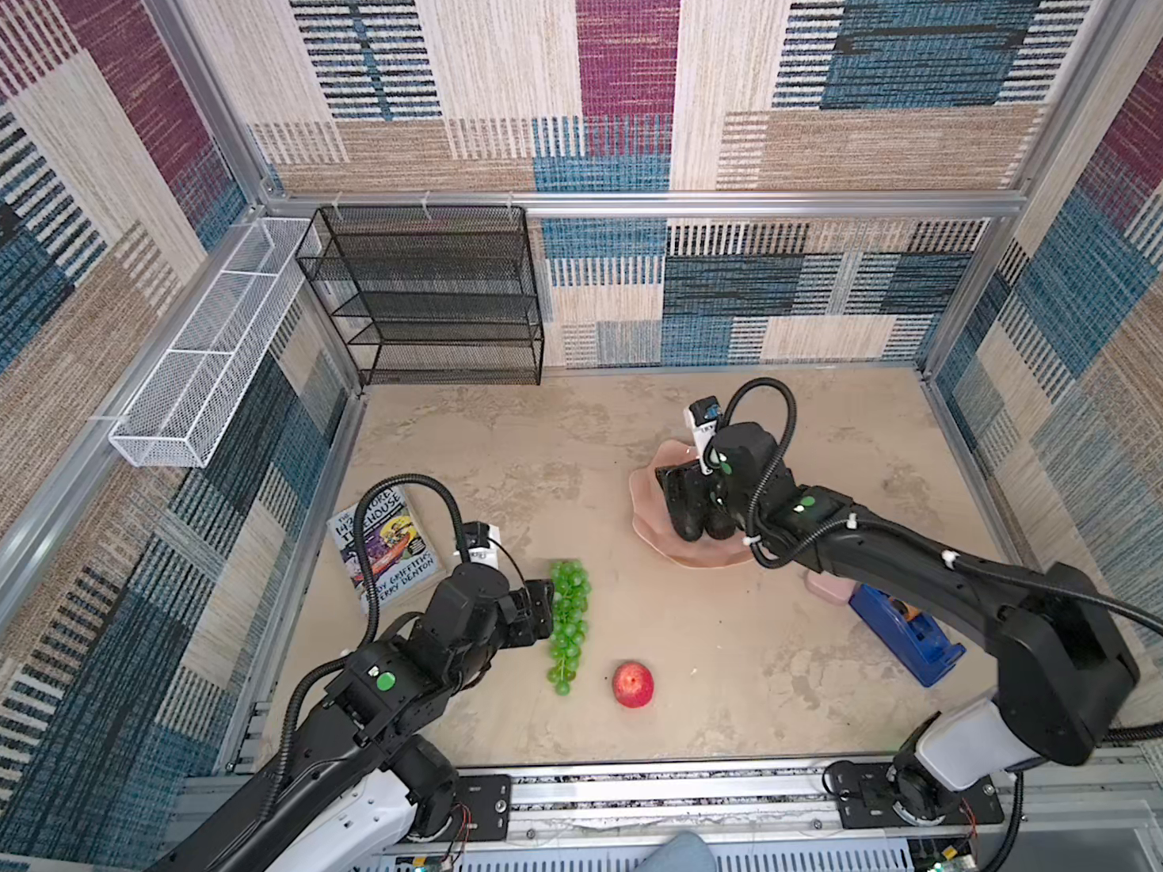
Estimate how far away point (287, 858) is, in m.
0.54
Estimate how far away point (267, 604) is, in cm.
95.7
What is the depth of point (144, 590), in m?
0.72
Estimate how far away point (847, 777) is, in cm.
76.5
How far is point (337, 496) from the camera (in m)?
1.06
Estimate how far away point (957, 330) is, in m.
1.18
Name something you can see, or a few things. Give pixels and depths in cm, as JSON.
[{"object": "black wire shelf rack", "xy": [420, 295], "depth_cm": 112.9}, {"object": "white wire mesh basket", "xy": [179, 413], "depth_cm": 71.8}]
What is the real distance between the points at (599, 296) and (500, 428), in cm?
31.4
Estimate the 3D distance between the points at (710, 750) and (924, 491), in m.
0.58
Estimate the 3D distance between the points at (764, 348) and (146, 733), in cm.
114.7
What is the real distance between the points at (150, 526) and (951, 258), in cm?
129.2
